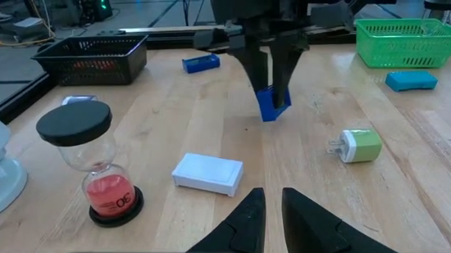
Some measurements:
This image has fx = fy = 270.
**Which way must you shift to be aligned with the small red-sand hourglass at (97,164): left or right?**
Left.

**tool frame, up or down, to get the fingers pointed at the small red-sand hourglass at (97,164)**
Down.

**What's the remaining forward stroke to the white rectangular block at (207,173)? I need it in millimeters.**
130 millimeters.

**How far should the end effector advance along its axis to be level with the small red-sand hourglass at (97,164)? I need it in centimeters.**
9 centimeters.

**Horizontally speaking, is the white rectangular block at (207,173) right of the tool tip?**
No.

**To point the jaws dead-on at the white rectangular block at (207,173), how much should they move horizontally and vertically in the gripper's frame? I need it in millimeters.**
Left 47 millimeters, down 51 millimeters.

